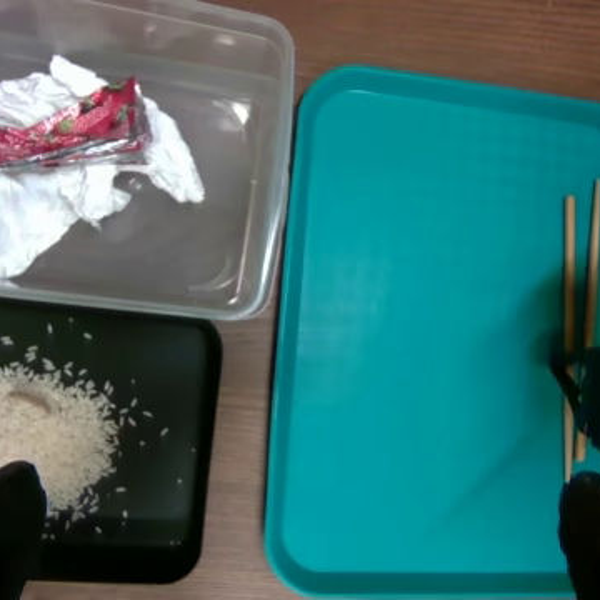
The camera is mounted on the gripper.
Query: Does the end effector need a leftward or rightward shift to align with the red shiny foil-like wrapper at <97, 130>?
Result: To center on the red shiny foil-like wrapper at <97, 130>, the arm must translate left.
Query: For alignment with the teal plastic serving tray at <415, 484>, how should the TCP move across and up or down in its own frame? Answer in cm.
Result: In the gripper's frame, pointing the fingers straight at the teal plastic serving tray at <415, 484> calls for a shift of 8.8cm to the right and 25.2cm down.
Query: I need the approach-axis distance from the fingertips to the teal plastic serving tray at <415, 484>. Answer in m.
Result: Depth-wise, along the approach, the teal plastic serving tray at <415, 484> lies in front of the fingers by 0.257m.
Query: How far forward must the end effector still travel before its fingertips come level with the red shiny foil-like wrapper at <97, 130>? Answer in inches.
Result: Only counting the approach direction, the red shiny foil-like wrapper at <97, 130> is forward of the fingertip plane by 12.0in.
